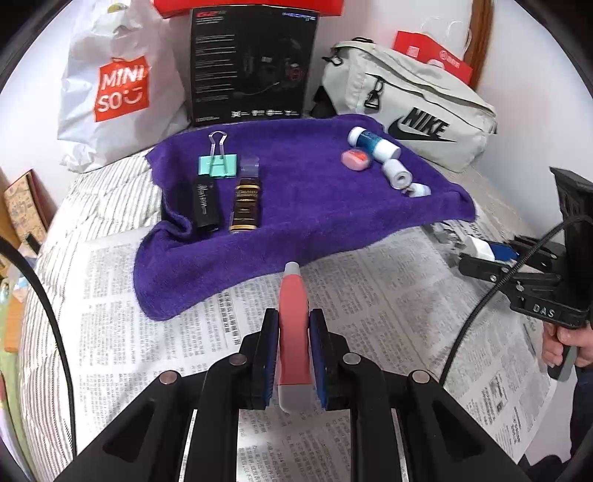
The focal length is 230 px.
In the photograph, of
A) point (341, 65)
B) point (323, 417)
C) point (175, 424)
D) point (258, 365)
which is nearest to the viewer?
point (175, 424)

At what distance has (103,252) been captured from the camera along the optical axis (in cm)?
15.9

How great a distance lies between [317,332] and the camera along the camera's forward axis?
0.099 metres

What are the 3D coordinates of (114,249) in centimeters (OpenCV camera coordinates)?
(-16.5, -0.8, 16.3)

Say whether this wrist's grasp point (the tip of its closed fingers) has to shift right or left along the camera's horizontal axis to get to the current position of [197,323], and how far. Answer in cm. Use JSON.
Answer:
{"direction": "left", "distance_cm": 6.5}

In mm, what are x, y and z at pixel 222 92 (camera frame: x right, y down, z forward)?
(-120, -280, 299)

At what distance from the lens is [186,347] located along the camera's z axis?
12.9 centimetres

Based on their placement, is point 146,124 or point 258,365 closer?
point 258,365

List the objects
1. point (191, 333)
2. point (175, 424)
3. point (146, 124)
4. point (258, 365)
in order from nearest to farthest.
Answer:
point (175, 424), point (258, 365), point (191, 333), point (146, 124)

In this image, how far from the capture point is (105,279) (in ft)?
0.474

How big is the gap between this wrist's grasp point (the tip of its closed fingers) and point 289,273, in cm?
2.6

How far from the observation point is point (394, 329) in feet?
0.500

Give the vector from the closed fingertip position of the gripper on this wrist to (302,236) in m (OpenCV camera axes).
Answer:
(0.007, -0.050, 0.029)

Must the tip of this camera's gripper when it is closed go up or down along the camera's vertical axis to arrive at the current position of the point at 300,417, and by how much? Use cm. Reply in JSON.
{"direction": "down", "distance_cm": 5.8}

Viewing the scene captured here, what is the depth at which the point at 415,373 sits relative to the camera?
6.6 centimetres

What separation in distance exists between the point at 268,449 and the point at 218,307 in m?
0.101

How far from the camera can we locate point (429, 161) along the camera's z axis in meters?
0.371

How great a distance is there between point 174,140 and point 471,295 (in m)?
0.383

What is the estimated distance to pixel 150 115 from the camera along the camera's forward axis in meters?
0.236

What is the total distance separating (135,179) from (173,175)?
0.337 feet

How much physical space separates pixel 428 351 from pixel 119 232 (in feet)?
0.979

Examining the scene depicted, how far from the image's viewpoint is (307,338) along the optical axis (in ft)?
0.370

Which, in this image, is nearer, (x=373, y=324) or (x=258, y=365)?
(x=258, y=365)

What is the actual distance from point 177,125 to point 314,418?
0.430 m

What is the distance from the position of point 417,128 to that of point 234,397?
45.1 cm

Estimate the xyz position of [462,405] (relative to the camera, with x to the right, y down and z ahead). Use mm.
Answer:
(129, 112, 109)

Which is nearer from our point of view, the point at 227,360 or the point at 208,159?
the point at 227,360
